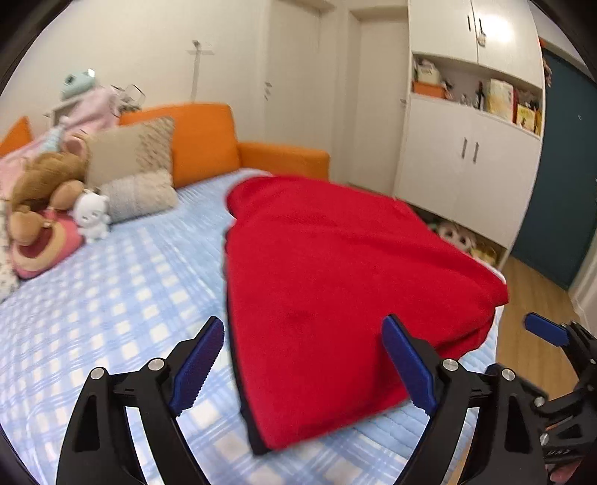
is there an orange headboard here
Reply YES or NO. YES
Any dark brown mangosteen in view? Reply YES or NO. NO
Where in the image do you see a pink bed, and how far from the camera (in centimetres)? No pink bed in view
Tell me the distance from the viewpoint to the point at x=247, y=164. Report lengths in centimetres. 99.4 cm
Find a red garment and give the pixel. x=336, y=284
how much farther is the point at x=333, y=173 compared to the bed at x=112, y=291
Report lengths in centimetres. 186.7 cm
